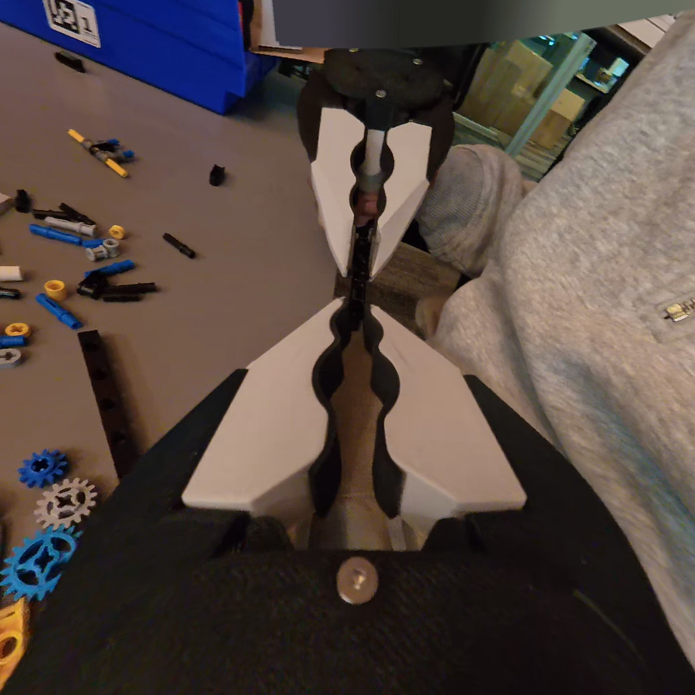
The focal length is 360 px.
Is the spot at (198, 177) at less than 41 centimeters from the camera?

yes

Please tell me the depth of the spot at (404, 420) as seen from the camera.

~8.1 centimeters

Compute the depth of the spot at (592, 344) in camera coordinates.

~14.7 centimeters

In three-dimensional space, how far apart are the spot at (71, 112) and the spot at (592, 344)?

~39.1 centimeters

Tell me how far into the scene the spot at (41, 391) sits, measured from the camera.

~15.9 centimeters

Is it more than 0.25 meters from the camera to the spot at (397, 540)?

no

